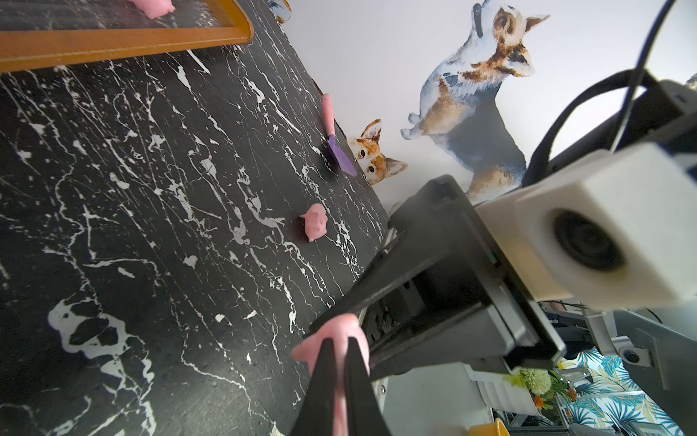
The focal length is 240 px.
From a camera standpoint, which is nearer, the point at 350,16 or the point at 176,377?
the point at 176,377

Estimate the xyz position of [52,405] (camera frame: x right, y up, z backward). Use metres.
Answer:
(-0.147, -0.092, -0.123)

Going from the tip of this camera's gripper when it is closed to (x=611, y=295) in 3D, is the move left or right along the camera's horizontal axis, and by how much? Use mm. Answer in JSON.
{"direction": "right", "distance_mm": 69}

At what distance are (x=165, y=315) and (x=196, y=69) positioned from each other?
270 millimetres

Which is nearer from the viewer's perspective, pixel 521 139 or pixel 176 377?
pixel 176 377

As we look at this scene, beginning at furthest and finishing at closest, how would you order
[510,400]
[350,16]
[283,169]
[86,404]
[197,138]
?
[510,400]
[350,16]
[283,169]
[197,138]
[86,404]

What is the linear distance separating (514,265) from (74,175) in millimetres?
277

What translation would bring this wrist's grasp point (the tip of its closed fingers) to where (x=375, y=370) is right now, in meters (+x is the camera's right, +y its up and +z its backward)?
(0.015, -0.012, -0.008)

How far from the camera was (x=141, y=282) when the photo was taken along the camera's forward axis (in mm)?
173

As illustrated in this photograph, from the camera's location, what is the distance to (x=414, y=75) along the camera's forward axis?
58.2cm

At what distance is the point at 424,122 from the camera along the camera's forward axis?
60.7 cm

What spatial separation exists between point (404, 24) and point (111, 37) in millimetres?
559

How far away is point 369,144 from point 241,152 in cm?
42.5

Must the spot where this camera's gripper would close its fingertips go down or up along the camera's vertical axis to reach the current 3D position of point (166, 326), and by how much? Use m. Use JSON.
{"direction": "down", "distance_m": 0.026}

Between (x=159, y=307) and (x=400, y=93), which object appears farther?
(x=400, y=93)

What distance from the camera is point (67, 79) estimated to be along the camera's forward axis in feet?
0.608

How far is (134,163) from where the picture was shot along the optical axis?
20.0 cm

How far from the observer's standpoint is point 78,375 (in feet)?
0.440

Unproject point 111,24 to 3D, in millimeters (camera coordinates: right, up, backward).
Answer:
(-217, 166, -229)

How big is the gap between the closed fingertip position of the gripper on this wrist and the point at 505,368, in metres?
0.084

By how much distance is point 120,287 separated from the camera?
0.532ft

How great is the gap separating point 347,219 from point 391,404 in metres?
0.277

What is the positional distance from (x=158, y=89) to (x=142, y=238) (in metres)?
0.152

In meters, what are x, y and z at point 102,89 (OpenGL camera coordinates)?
(-0.199, 0.096, -0.202)

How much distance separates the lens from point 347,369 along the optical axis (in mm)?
77

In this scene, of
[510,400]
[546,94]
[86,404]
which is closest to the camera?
[86,404]

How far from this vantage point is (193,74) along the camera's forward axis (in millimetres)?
292
